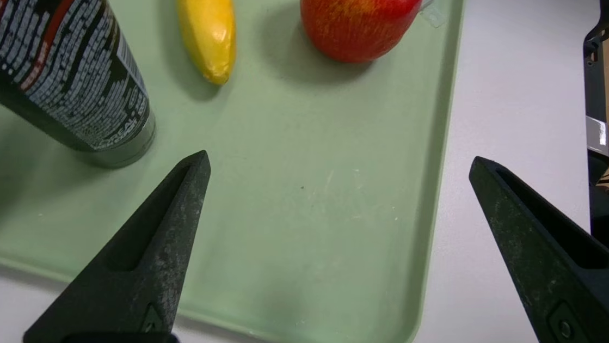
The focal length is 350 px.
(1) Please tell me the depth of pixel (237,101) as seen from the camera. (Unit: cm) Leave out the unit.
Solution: 23.4
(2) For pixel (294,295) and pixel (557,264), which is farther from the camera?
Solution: pixel (294,295)
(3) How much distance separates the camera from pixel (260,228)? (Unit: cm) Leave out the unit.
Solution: 20.9
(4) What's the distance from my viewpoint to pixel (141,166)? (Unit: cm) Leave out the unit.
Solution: 20.8
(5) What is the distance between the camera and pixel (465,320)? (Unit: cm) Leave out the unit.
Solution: 21.6
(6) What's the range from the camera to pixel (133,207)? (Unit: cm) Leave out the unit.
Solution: 19.9
